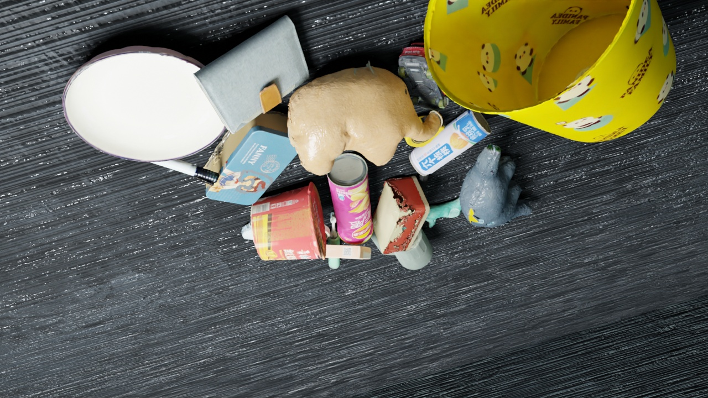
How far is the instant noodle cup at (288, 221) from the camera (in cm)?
88.7
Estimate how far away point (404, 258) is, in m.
1.08
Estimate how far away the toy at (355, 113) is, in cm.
69.1
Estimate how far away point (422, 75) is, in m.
0.68
